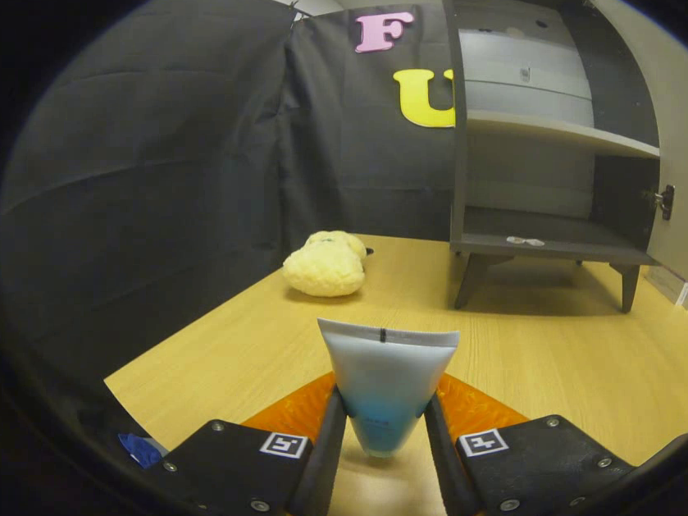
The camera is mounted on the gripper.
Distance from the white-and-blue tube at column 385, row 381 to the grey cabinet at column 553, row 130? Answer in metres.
Around 0.40 m.
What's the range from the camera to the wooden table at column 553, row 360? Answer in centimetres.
Around 23 cm.
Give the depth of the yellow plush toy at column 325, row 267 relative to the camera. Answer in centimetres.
Around 43 cm.
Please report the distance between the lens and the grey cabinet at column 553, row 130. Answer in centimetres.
Around 24 cm.
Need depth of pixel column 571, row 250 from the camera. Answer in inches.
Around 11 in.
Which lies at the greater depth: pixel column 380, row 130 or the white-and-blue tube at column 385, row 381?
Pixel column 380, row 130.
